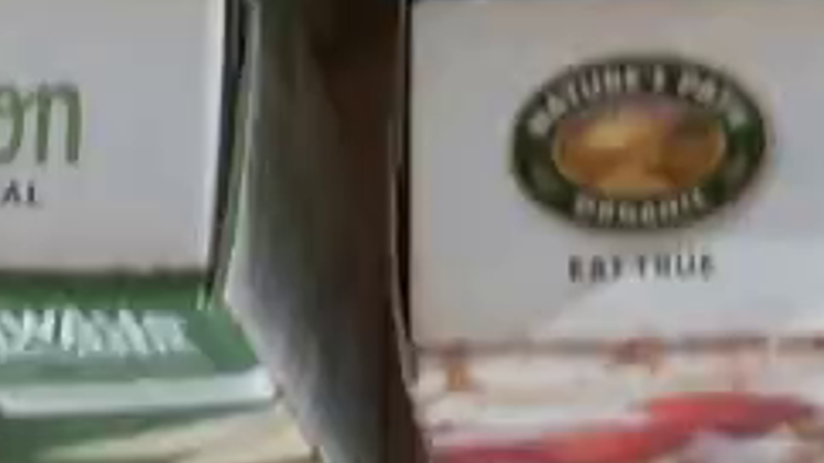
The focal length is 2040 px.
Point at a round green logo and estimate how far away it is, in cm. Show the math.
Location: (635, 144)
Edges: (515, 144), (767, 144)
Size in pixels = 767 - 515 = 252 px
True size ≈ 2.9 cm
Distance = focal length · true size / size in pixels = 2040 · 2.9 / 252 = 23.5 cm
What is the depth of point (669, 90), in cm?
23.6
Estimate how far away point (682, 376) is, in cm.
23.9
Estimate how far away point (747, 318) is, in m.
0.230
